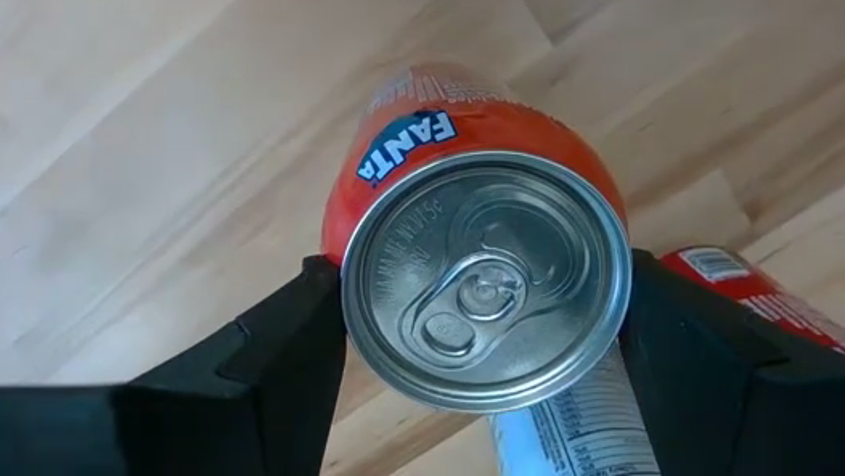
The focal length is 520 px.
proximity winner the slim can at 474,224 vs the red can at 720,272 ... The slim can.
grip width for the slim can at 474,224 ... 6 centimetres.
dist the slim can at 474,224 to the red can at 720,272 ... 17 centimetres.
